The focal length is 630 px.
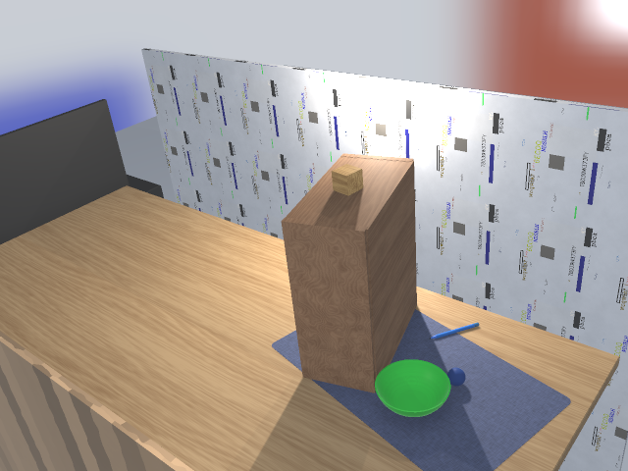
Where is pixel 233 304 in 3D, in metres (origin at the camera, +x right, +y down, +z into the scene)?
(-0.222, 0.190, 1.732)

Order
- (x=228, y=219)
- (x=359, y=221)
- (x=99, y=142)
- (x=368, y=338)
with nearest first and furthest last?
(x=359, y=221) → (x=368, y=338) → (x=99, y=142) → (x=228, y=219)

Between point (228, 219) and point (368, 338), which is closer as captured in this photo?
point (368, 338)

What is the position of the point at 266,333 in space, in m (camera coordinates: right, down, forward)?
(-0.121, 0.249, 1.609)

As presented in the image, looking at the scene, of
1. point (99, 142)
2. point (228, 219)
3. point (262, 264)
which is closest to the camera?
point (262, 264)

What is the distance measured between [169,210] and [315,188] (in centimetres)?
105.6

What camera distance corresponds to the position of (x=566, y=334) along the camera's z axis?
5.742ft

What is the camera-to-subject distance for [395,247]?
1.389 metres

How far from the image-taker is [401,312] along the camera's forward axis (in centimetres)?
150.7

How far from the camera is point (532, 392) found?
1345 mm

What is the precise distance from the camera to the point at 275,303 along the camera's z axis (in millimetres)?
1716

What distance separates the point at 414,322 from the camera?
158.7 centimetres

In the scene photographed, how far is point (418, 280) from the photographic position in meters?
2.024

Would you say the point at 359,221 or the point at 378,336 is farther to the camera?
the point at 378,336

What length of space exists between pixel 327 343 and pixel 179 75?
4.569ft

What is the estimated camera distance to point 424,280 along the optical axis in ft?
6.586

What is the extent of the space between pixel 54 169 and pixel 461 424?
1686 millimetres

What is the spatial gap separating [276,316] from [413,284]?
37.1cm

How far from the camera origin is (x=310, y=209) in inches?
50.52

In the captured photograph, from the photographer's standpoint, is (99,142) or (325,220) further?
(99,142)

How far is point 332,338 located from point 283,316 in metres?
0.332

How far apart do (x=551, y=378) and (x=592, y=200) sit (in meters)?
0.453

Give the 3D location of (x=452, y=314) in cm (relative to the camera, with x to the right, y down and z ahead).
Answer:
(35.2, 20.0, 160.1)
